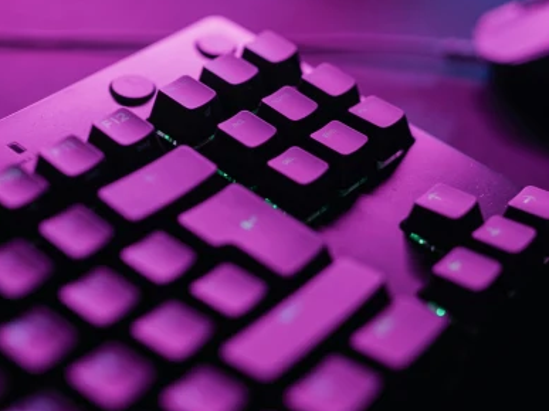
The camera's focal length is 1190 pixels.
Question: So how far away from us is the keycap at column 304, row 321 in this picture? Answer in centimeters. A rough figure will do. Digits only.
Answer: 27

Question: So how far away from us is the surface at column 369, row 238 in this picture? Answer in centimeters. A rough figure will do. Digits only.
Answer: 30

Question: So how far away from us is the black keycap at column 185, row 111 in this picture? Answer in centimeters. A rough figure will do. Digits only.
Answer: 32

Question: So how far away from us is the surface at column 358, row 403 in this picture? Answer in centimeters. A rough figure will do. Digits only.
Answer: 25

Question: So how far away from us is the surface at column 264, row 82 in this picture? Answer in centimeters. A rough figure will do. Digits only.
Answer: 34

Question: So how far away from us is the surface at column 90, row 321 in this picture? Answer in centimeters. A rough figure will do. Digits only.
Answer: 27

